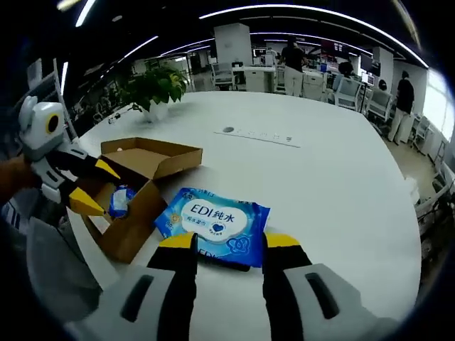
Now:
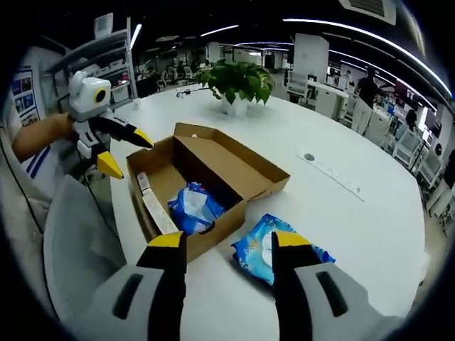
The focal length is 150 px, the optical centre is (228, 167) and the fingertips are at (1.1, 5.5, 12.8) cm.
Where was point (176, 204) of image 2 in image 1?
[108, 207]
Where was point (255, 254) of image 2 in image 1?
[178, 227]
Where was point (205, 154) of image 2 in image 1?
[129, 160]
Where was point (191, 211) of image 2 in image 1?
[118, 207]
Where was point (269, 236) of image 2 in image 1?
[188, 207]
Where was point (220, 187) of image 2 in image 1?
[140, 181]
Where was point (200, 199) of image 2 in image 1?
[122, 195]
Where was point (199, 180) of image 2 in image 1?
[126, 182]
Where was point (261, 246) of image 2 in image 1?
[181, 217]
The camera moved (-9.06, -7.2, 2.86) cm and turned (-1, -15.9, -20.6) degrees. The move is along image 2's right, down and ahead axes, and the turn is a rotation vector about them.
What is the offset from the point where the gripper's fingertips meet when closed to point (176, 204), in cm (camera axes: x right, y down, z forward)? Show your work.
Same point in image 1: (108, 207)
Lens distortion: too large to triangulate
Estimated depth ≈ 26.9 cm
Right of the camera ≈ -9.9 cm
Down from the camera ≈ 7.2 cm
Offset = (right, down, depth) - fingertips = (-9.9, 7.2, 26.9) - (1.1, 5.5, 12.8) = (-11.0, 1.7, 14.1) cm
Between the fingers? no
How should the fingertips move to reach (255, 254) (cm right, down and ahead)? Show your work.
Same point in image 1: (178, 227)
Lens distortion: too large to triangulate
Estimated depth ≈ 20.8 cm
Right of the camera ≈ 4.4 cm
Down from the camera ≈ 14.0 cm
Offset = (right, down, depth) - fingertips = (4.4, 14.0, 20.8) - (1.1, 5.5, 12.8) = (3.3, 8.5, 8.0) cm
Between the fingers? no
